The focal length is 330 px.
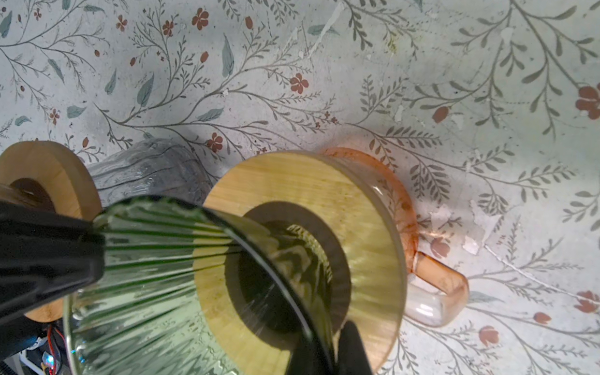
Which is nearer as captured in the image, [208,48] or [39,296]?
[39,296]

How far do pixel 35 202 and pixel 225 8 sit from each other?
175 mm

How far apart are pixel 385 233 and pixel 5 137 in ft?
1.58

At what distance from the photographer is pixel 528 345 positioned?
0.627 ft

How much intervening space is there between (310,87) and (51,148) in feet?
0.52

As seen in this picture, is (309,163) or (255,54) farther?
(255,54)

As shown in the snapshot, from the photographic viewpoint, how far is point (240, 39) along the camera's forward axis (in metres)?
0.25

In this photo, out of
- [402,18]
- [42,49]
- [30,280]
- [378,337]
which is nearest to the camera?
[30,280]

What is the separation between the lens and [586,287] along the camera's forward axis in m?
0.17

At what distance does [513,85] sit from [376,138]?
0.09 m

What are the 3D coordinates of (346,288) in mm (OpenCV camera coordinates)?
(19, 36, 128)

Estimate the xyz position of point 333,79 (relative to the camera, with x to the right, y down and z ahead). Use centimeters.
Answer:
(2.4, -7.2, 22.2)

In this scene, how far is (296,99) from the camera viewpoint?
0.24 m

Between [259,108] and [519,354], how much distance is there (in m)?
0.23

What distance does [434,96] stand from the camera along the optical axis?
193 mm

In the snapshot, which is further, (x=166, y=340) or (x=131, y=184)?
(x=131, y=184)

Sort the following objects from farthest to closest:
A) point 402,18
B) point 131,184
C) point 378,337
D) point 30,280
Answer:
point 131,184, point 402,18, point 378,337, point 30,280

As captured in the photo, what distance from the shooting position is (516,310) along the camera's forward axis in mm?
191

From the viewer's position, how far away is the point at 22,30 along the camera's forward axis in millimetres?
375

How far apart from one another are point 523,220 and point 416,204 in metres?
0.06

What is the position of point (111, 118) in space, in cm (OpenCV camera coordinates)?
(-17.9, -6.4, 32.9)

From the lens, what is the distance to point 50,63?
1.183 ft

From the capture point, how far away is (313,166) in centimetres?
13.2
